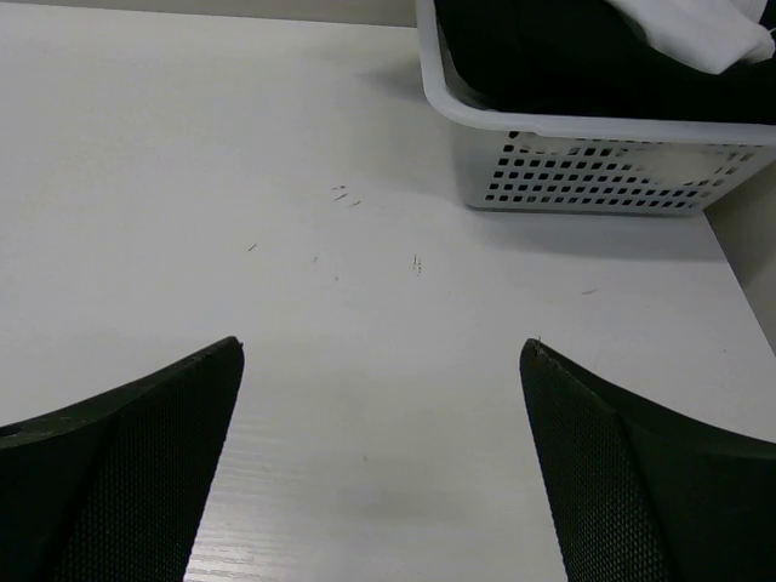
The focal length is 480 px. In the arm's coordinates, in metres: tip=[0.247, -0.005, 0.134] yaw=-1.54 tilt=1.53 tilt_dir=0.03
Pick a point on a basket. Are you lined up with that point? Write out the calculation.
Basket: at (582, 170)
Where the gripper would land if lowered vertically: (382, 470)
Gap right in the picture: about 0.132 m
Gap up in the picture: about 0.185 m
Picture right, in the arm's axes = (cos(yaw), sin(yaw)) = (cos(-1.54), sin(-1.54)) = (0.031, -1.000)
Picture up, in the arm's axes = (-sin(yaw), cos(yaw)) = (1.000, 0.031)
Move = gap right * picture right + gap up * picture up = 0.132 * (0.031, -1.000) + 0.185 * (1.000, 0.031) = (0.189, -0.126) m
Target = tip + move = (0.247, -0.005) + (0.189, -0.126) = (0.436, -0.131) m
Distance to move = sqrt(0.189^2 + (-0.126)^2) = 0.227 m
Lined up (within 0.02 m)? 0.227 >= 0.02, so no
